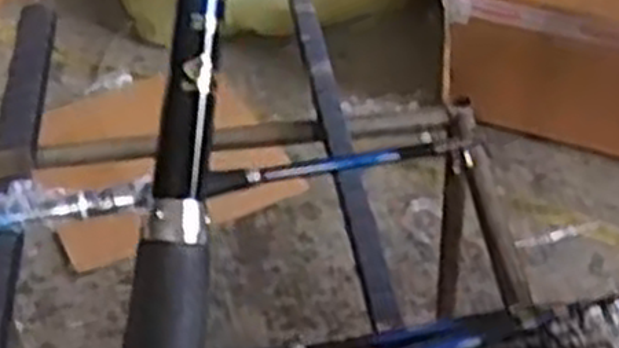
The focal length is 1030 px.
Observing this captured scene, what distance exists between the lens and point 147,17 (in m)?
1.948

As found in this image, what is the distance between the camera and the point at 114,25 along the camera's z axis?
6.909ft

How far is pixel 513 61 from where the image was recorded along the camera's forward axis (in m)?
1.619

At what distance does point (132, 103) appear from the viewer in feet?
6.271

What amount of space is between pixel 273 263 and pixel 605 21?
0.607 m

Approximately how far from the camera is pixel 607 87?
155.6 cm

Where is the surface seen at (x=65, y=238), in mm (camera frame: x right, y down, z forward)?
(-381, 101, 1595)

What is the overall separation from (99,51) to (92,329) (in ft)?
2.156

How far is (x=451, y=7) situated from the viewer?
161.6 cm

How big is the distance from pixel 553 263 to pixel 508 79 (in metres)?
0.307

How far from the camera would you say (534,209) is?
158.7 cm

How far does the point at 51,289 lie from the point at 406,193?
1.861ft

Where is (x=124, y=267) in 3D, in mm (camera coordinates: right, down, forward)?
(-283, 142, 1564)

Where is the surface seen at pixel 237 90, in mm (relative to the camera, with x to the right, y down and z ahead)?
(-136, -158, 1926)

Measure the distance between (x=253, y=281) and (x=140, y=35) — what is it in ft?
2.237

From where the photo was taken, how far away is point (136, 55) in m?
1.975

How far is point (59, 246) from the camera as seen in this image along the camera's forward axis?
5.213 feet
